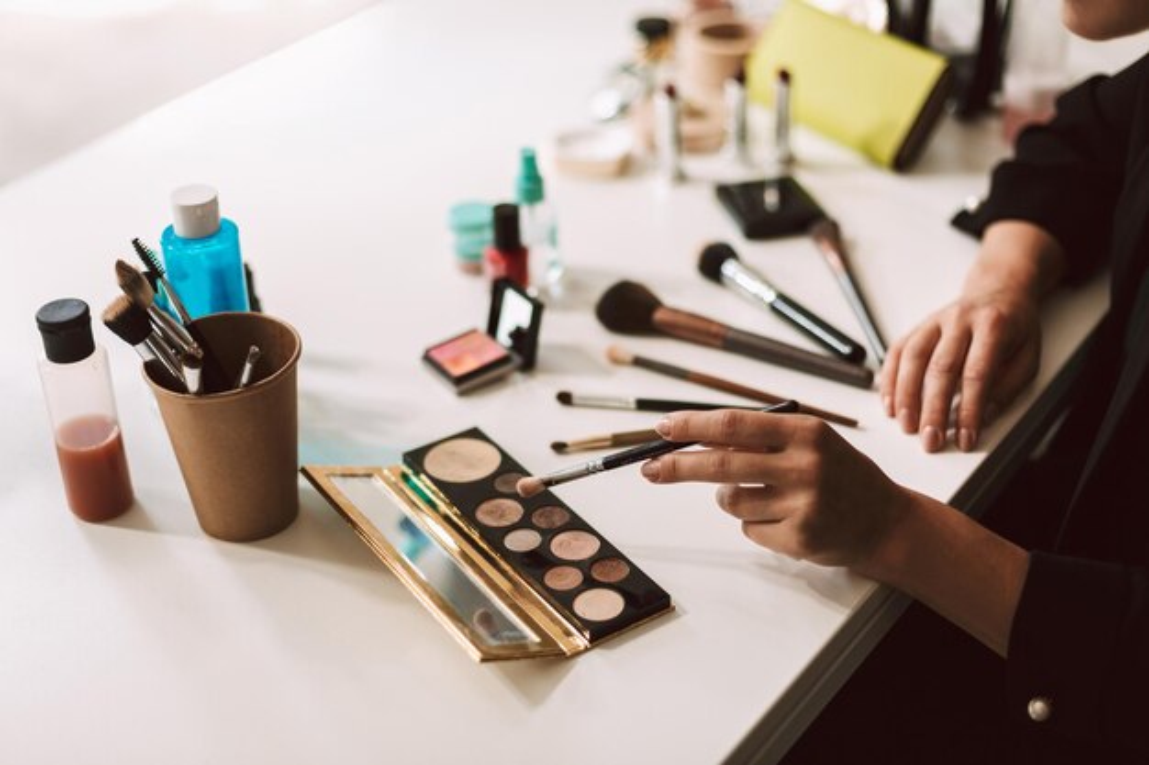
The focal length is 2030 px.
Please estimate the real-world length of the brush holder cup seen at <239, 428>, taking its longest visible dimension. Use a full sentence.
The span of the brush holder cup seen at <239, 428> along its longest direction is 4.3 inches.

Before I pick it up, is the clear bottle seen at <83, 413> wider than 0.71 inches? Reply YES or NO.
YES.

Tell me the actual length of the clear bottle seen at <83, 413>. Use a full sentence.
The span of the clear bottle seen at <83, 413> along its longest direction is 4.4 inches.

